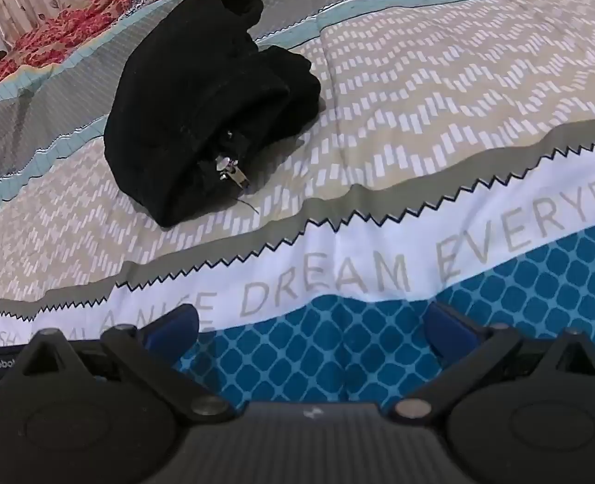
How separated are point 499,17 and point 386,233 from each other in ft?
0.909

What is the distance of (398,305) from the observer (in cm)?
13.9

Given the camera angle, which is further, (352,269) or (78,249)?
(78,249)

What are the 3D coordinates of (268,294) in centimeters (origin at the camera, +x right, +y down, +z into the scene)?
(-1.4, 2.5, 16.1)

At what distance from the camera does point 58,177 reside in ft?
1.313

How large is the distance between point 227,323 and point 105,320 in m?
0.101

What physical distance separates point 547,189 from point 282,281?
0.136 m

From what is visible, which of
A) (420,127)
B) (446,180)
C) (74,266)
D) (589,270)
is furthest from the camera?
(74,266)

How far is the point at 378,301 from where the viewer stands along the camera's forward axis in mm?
142

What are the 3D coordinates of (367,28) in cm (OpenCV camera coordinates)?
(7.0, -21.8, 30.3)

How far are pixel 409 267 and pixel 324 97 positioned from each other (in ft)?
0.541

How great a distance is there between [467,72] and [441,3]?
178 millimetres

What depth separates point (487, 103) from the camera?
0.181 meters

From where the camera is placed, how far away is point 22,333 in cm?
23.1

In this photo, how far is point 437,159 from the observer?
170mm

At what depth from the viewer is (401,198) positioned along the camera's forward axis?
16.5 centimetres

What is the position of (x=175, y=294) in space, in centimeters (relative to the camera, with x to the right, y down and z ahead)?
(-6.9, 3.0, 18.7)

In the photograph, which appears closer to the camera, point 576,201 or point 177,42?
point 576,201

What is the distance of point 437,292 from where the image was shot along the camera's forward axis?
0.442ft

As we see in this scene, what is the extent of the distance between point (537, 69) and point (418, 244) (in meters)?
0.177

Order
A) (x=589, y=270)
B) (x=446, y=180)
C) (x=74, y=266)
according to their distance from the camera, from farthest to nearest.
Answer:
(x=74, y=266) → (x=446, y=180) → (x=589, y=270)

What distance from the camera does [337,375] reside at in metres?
0.129

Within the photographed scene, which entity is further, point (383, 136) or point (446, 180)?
point (383, 136)
